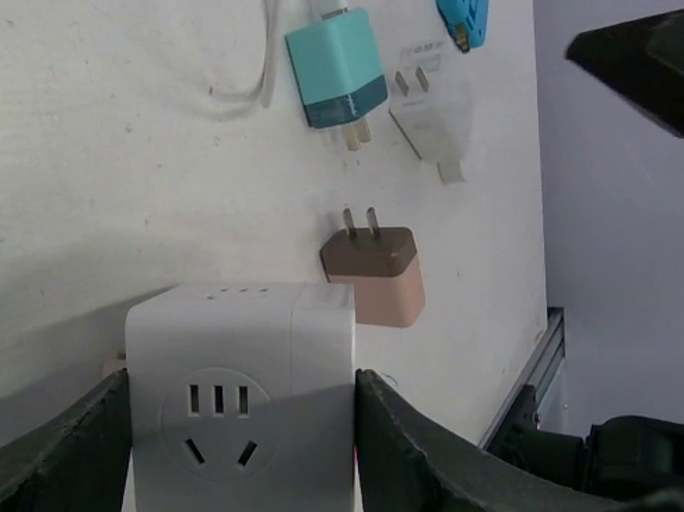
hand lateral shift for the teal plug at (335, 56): Right by 34 millimeters
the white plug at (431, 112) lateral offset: Right by 99 millimeters
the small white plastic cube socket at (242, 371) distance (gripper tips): 17 millimeters
